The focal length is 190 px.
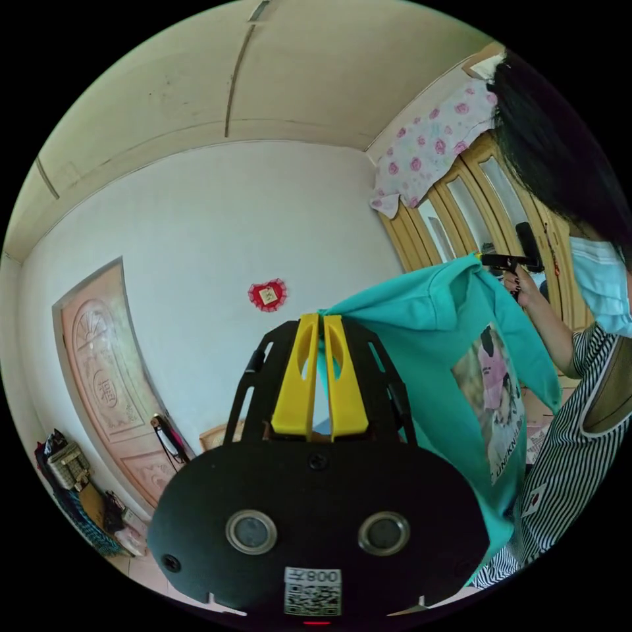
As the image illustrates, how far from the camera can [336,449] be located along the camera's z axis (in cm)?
5.1
